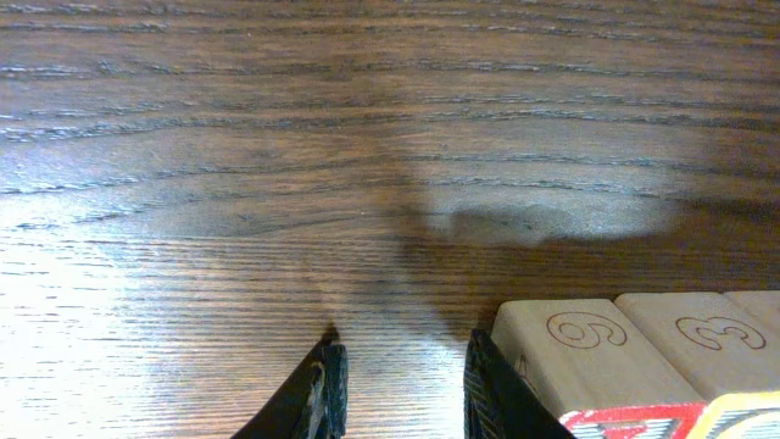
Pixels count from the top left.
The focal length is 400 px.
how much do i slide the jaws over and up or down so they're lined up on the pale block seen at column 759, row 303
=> Correction is 95 millimeters to the right and 9 millimeters up.
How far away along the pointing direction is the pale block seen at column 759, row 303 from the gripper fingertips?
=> 10 millimeters from the fingertips.
